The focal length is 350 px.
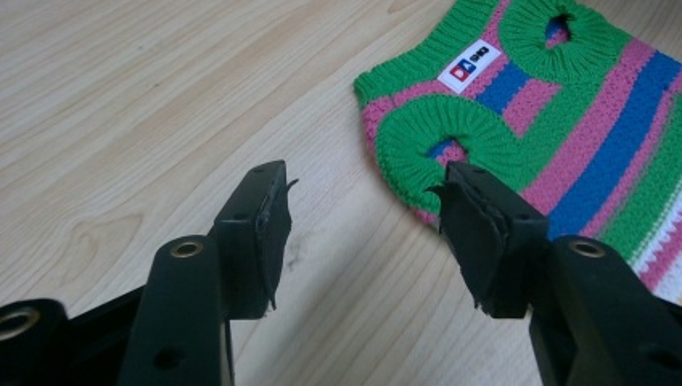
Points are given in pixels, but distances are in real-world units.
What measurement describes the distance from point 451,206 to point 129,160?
14.5 centimetres

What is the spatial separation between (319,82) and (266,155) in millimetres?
51

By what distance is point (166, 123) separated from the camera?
0.559 ft

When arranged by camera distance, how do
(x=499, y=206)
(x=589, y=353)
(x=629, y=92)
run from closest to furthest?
(x=589, y=353) < (x=499, y=206) < (x=629, y=92)

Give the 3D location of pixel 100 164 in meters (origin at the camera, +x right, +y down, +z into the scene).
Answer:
(-0.111, -0.013, 0.160)

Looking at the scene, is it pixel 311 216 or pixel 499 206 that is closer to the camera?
pixel 499 206

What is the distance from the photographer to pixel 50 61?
0.18 meters

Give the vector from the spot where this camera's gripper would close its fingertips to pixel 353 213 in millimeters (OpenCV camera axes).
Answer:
(-5, 7, 40)

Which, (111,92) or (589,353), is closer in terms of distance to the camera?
(589,353)

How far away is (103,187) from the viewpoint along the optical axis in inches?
6.10

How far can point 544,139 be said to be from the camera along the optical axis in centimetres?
16.1

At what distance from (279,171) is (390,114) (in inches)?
3.28

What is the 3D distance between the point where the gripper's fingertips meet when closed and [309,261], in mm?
46

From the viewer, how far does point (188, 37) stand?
19.5cm

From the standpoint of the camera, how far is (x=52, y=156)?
0.528 ft

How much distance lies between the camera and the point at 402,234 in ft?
0.48

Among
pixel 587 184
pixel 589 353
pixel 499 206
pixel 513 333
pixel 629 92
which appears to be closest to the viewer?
pixel 589 353

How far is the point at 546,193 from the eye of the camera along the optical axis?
0.15 meters

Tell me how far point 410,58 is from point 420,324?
131mm

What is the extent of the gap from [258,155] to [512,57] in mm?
141

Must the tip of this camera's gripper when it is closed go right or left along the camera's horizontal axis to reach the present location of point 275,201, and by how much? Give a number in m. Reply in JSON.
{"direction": "left", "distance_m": 0.027}

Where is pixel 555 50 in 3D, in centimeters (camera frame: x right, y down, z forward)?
(11.3, -7.5, 18.3)

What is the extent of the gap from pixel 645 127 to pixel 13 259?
0.931ft

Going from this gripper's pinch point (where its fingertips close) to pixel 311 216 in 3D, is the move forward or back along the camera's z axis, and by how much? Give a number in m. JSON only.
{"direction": "forward", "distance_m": 0.039}

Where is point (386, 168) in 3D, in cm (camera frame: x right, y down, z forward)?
(2.0, -1.1, 15.5)

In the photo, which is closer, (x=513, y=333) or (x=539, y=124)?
(x=513, y=333)

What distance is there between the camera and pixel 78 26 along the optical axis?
19.7 cm
